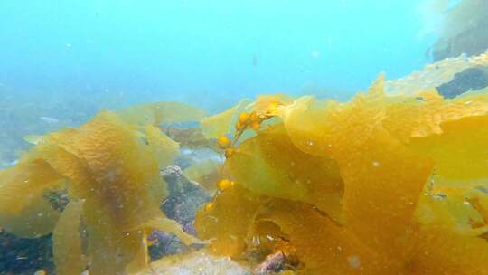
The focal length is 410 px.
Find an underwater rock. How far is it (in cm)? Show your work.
Location: (177, 212)
Edge pixels: (165, 255), (181, 169)
Size in the image = sqrt((181 - 165)^2 + (255 - 169)^2) = 87 px
Physical size ≈ 30.8 cm
Distance from the camera = focal length * physical size / size in the image = 410 * 30.8 / 87 = 145.1 cm
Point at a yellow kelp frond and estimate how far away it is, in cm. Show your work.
Location: (286, 171)
Edge pixels: (235, 151), (342, 193)
Size in the image = sqrt((342 - 235)^2 + (193 - 151)^2) = 115 px
Physical size ≈ 23.7 cm
Distance from the camera = focal length * physical size / size in the image = 410 * 23.7 / 115 = 84.5 cm
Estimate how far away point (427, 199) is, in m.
0.723
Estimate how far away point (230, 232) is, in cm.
91.4
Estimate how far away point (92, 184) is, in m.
1.007
